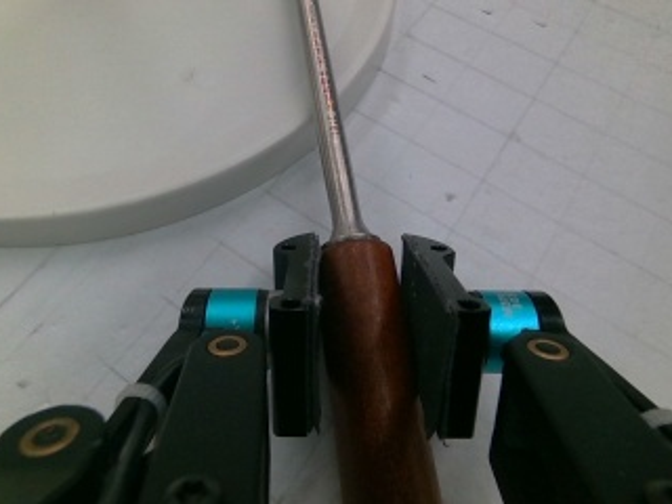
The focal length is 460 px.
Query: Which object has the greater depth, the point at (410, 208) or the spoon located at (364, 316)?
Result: The point at (410, 208).
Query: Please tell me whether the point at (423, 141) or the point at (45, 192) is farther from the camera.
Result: The point at (423, 141).
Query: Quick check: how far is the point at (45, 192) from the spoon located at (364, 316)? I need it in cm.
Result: About 8.2 cm.
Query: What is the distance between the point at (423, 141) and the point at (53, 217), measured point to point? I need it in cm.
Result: About 10.1 cm.
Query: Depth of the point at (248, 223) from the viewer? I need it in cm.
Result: About 12.0 cm.
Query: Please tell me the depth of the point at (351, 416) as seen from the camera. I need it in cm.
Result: About 8.0 cm.
